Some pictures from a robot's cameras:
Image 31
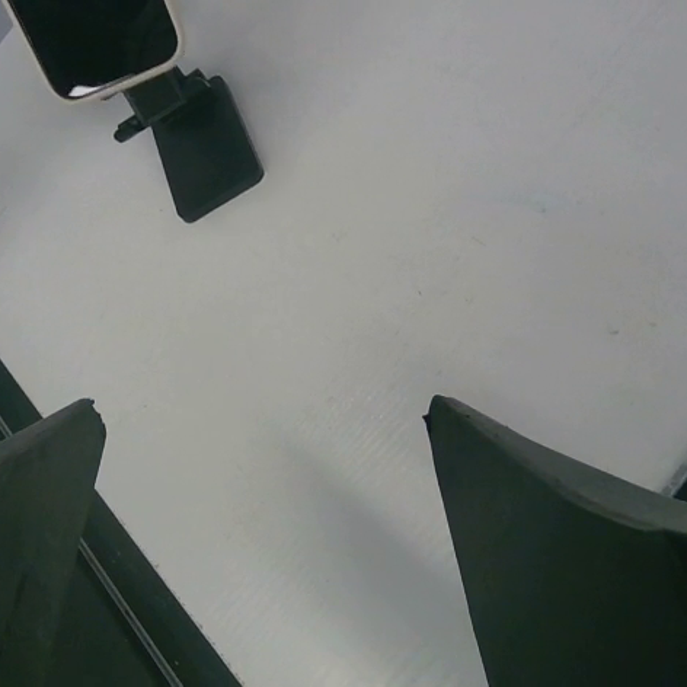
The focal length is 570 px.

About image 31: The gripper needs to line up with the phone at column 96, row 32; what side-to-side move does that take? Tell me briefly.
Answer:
Estimate: 83 mm to the left.
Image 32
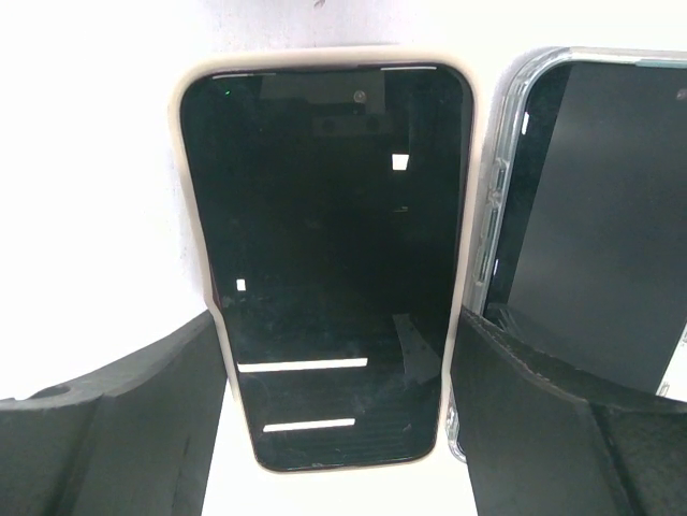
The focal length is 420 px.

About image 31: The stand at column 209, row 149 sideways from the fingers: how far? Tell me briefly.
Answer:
45 mm to the left.
